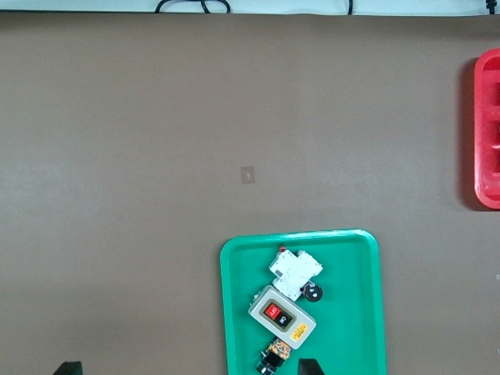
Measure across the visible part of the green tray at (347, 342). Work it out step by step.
Physical size ≈ 26.4 cm
Opposite edges: (226, 336), (382, 326)
Size in pixels = sqrt((382 - 226)^2 + (336 - 326)^2) = 156 px
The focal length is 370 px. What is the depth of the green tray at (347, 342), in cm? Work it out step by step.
Distance from the camera = focal length * physical size / size in pixels = 370 * 26.4 / 156 = 62.6 cm
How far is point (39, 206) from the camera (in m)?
0.639
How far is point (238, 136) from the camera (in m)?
0.629
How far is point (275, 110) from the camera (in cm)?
62.7
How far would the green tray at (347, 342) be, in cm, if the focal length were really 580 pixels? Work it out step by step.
Distance from the camera = focal length * physical size / size in pixels = 580 * 26.4 / 156 = 98.2 cm
